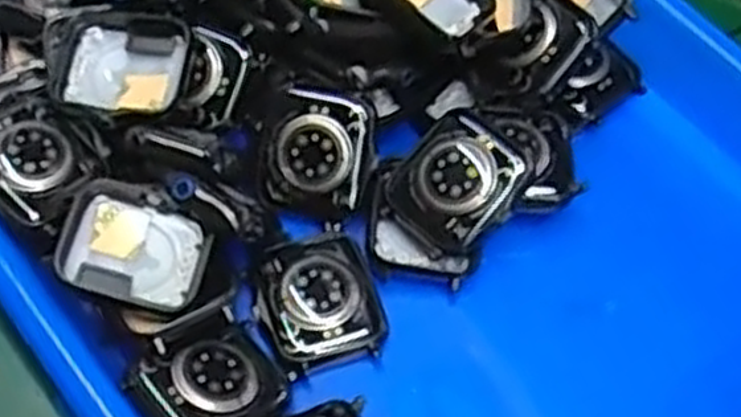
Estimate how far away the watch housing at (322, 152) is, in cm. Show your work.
Edges: (317, 90), (317, 218)
Actual span ≈ 4.2 cm
Apparent span = 218 - 90 = 128 px
Focal length ≈ 1010 px
Depth = focal length * actual span / apparent span = 1010 * 4.2 / 128 = 33.1 cm
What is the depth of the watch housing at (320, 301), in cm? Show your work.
Edges: (301, 240), (333, 364)
Actual span ≈ 4.0 cm
Apparent span = sqrt((333 - 301)^2 + (364 - 240)^2) = 128 px
Depth = focal length * actual span / apparent span = 1010 * 4.0 / 128 = 31.6 cm
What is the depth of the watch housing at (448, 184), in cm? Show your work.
Edges: (503, 136), (414, 236)
Actual span ≈ 4.3 cm
Apparent span = sqrt((503 - 414)^2 + (236 - 136)^2) = 134 px
Depth = focal length * actual span / apparent span = 1010 * 4.3 / 134 = 32.4 cm
